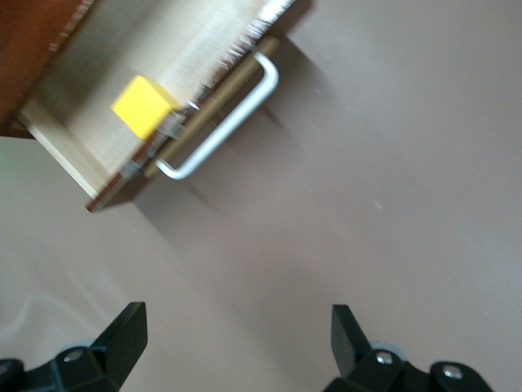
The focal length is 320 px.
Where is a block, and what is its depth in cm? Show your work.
Pixel: (141, 105)
Opposite edges: (125, 88), (160, 121)
Apparent span = √((160 - 125)² + (121 - 88)²) = 48 px
True span ≈ 5.3 cm
Distance = focal length · true span / apparent span = 320 · 5.3 / 48 = 35.3 cm
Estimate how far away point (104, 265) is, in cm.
55.3
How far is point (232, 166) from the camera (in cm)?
49.4
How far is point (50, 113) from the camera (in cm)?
39.4
